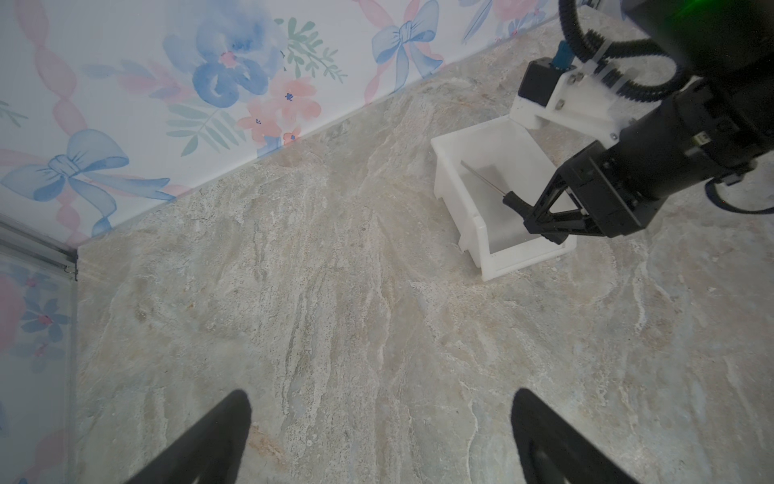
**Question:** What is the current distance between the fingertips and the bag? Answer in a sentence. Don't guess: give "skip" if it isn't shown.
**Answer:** skip

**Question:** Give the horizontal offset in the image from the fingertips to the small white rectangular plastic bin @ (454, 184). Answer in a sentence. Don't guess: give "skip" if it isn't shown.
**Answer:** The left/right displacement of the small white rectangular plastic bin @ (454, 184) relative to the tool tip is 86 millimeters right.

